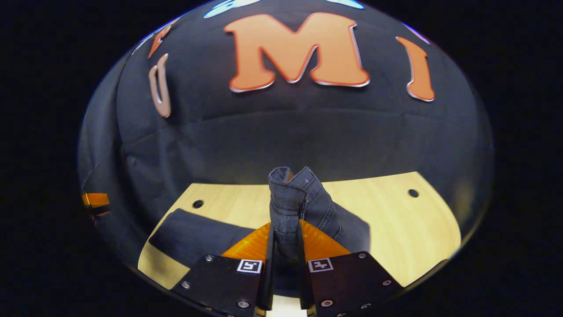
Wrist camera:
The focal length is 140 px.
how far away is the surface at [241, 165] from the surface at [367, 211] Answer: As the crow flies, the surface at [367, 211] to the surface at [241, 165] is 46.7cm.
The surface at [396, 205]: how much farther than the surface at [268, 244]? Answer: The depth of the surface at [396, 205] exceeds that of the surface at [268, 244] by 25.1cm.
What's the range from the camera to the surface at [294, 112]? Answer: The camera sees the surface at [294, 112] at a depth of 38.8cm.
Farther one, the surface at [400, 170] or the surface at [282, 130]? Answer: Comparing the surface at [400, 170] with the surface at [282, 130], the object at greater depth is the surface at [400, 170].
is the surface at [367, 211] closer than 22cm to the camera Answer: Nope.
Compute the depth of the surface at [241, 165] in camera coordinates. Answer: The z-distance from the camera to the surface at [241, 165] is 49.7cm.
